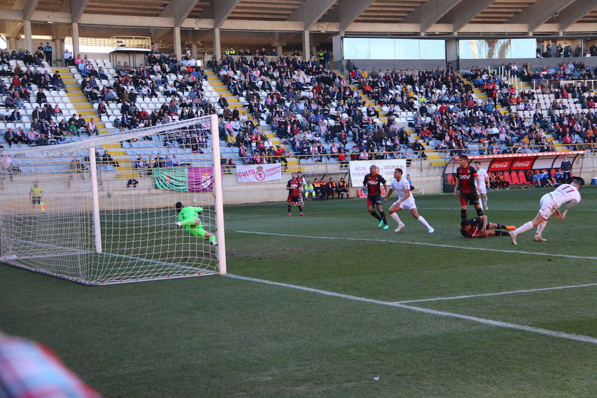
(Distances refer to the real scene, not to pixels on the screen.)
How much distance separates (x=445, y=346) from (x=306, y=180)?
3172 cm

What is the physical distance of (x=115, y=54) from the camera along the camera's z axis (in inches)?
1750

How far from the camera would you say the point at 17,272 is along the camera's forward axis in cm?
1223

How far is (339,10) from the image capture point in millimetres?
48125

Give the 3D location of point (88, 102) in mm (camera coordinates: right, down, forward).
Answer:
(-11588, -5327, 37531)

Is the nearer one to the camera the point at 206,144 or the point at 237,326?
the point at 237,326

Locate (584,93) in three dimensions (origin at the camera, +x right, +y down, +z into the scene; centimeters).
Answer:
(2018, -746, 4794)

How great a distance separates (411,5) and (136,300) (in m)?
44.8

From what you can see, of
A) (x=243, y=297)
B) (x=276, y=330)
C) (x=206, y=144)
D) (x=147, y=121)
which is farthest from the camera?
(x=147, y=121)

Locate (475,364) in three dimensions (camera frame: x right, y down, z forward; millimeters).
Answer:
(1307, 1219, 5008)

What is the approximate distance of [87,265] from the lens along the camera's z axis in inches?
482

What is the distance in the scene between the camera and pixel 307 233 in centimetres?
1755

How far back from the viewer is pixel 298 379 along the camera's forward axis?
4.82m

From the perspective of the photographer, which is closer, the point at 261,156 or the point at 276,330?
the point at 276,330

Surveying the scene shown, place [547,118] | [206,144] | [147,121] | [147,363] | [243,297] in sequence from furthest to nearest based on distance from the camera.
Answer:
[547,118] → [147,121] → [206,144] → [243,297] → [147,363]

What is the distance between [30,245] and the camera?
15.0 meters

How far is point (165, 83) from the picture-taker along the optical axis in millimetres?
39906

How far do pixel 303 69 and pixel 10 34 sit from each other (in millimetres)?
18796

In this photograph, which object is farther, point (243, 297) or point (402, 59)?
point (402, 59)

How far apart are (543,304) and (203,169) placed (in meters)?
10.9

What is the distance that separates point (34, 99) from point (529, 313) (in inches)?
1326

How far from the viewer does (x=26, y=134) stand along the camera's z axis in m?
31.8

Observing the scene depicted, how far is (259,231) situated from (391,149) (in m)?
22.1
